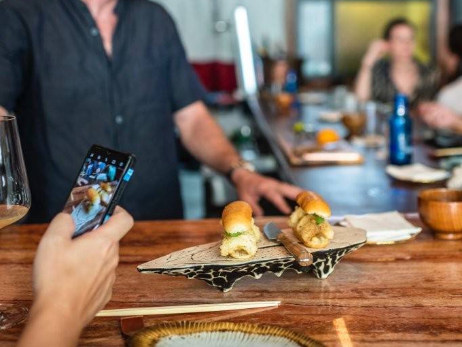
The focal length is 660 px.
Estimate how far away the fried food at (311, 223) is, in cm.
116.7
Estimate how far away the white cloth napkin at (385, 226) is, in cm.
137.9
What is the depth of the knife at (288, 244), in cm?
112.1
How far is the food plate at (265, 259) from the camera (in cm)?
108.1
